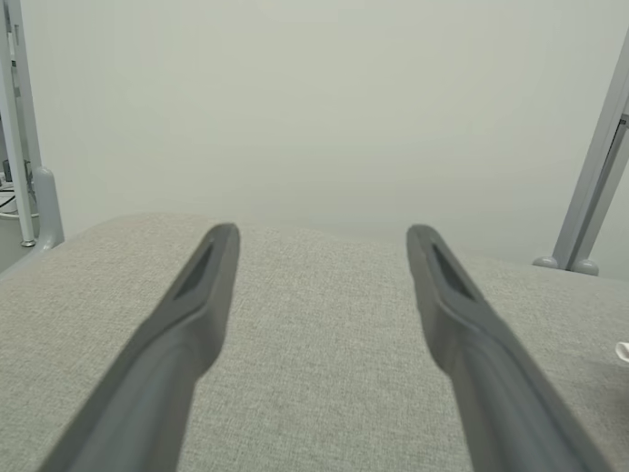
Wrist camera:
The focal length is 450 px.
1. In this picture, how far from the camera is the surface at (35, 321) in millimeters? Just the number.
334
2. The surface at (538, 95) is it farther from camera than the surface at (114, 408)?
yes
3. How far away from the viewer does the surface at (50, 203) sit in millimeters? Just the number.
959
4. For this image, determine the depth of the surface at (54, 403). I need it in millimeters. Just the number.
268
